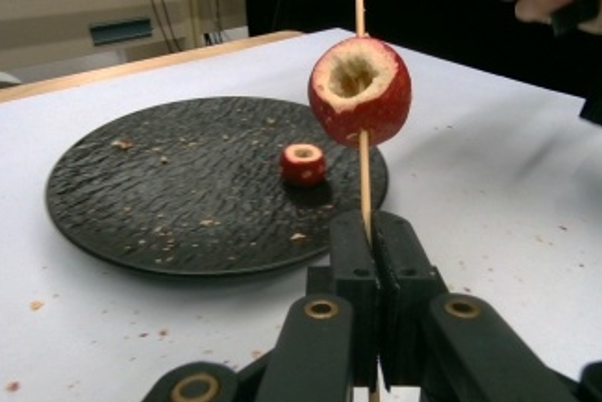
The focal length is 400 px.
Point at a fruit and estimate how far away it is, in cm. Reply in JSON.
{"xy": [360, 80], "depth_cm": 10.5}
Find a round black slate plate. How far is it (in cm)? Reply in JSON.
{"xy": [173, 201], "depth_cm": 24.5}
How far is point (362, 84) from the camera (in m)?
0.105
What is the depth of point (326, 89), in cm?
10.4
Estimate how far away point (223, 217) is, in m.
0.237
